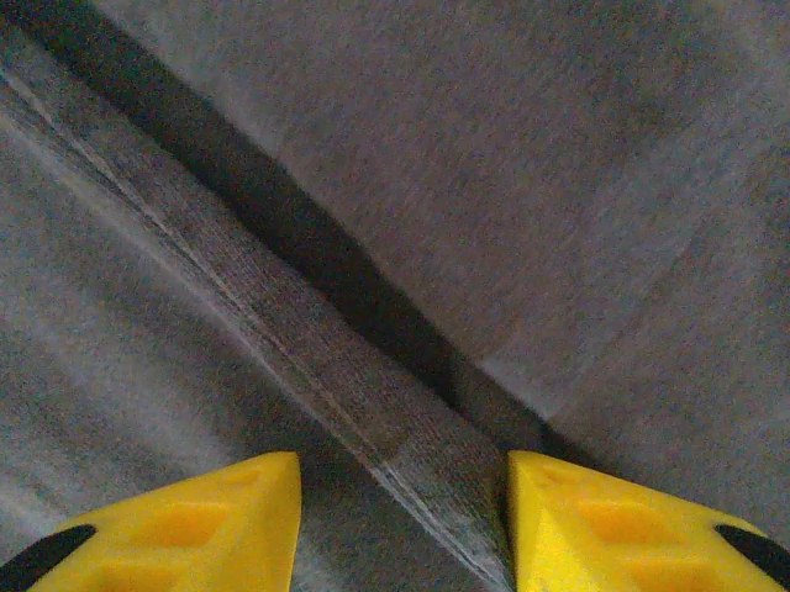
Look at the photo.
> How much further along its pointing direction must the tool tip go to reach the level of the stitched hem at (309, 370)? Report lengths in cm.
0.6 centimetres
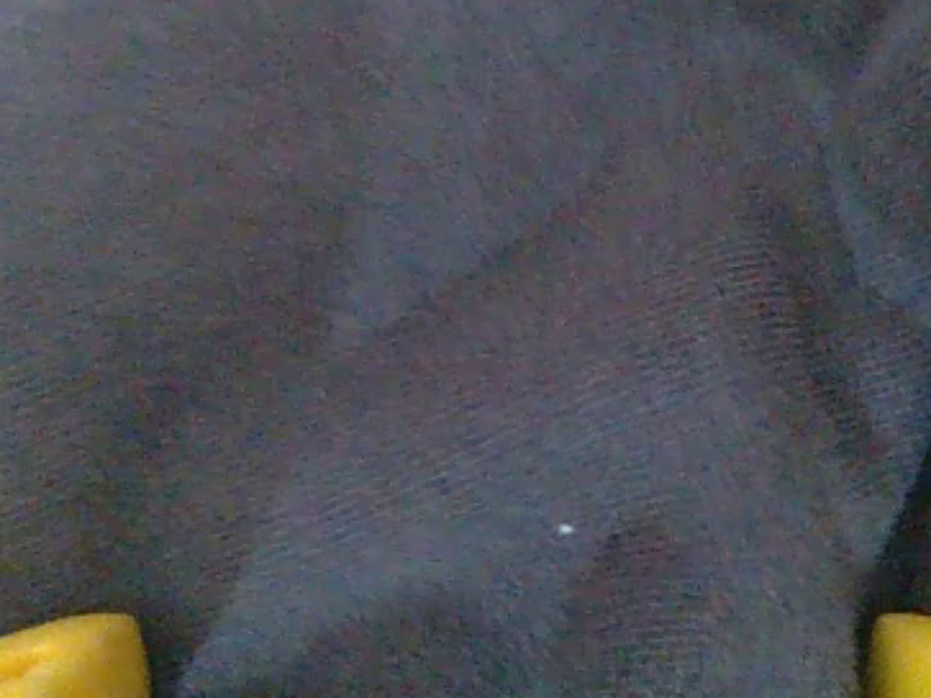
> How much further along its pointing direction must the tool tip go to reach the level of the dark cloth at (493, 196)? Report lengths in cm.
2.9 centimetres
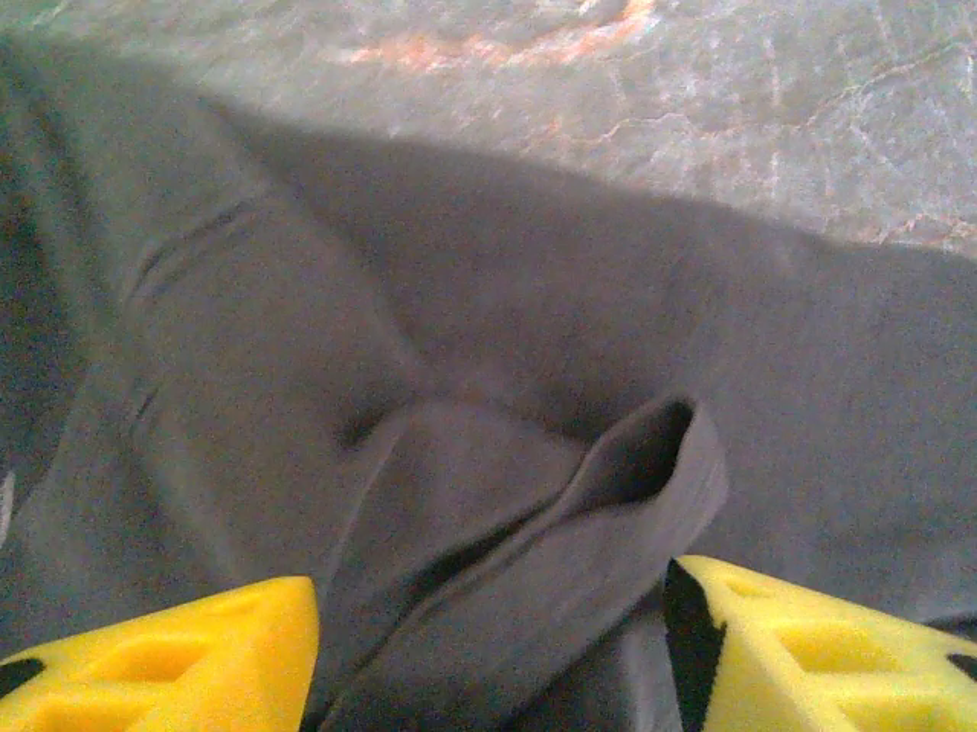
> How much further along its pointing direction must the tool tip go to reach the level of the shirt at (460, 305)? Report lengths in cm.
10.3 centimetres
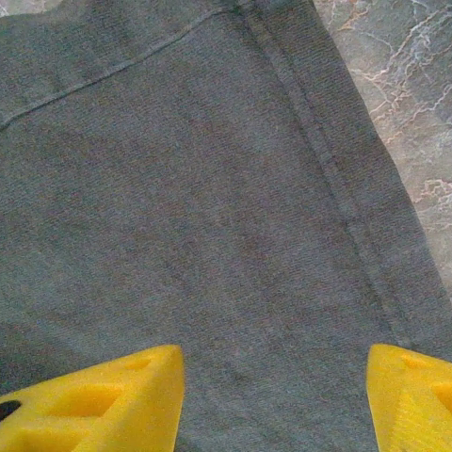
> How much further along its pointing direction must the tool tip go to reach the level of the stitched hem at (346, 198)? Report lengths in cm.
4.9 centimetres
